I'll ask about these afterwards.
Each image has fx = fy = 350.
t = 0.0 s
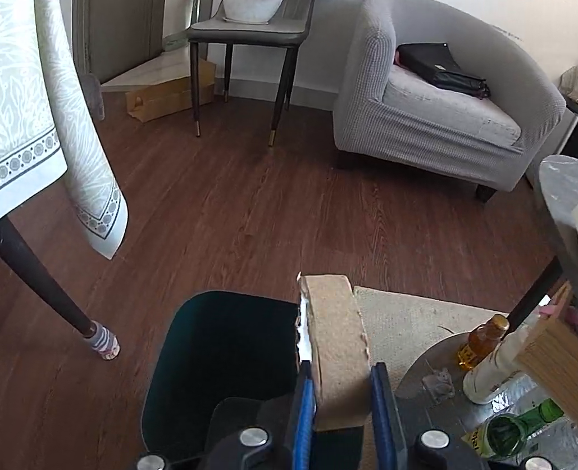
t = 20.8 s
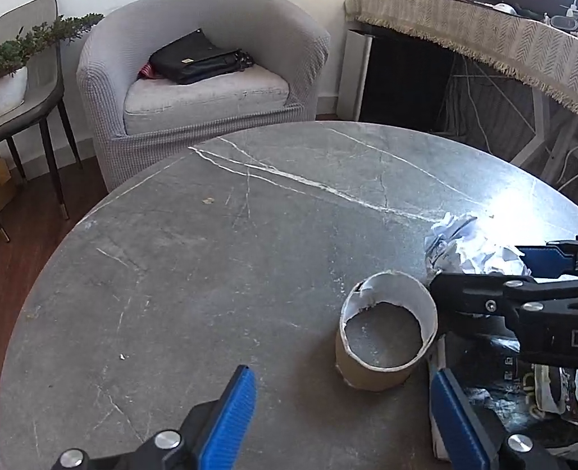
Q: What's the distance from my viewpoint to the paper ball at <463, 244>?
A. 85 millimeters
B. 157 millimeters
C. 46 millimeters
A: B
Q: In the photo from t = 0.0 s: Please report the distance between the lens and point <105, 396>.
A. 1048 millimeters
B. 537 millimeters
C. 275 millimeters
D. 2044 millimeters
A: B
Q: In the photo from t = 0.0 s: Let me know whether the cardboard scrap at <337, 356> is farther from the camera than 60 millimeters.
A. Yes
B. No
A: A
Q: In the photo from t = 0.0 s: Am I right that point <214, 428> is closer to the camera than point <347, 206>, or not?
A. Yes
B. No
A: A
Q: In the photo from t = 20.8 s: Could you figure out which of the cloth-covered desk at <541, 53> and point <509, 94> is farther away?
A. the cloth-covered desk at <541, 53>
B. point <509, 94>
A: B
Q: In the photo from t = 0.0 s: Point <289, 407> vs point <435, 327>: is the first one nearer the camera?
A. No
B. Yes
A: B
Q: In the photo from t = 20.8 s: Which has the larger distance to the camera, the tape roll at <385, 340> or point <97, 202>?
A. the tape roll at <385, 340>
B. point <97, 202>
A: B
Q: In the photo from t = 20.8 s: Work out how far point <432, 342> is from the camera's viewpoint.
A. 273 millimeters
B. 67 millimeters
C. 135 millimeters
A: C
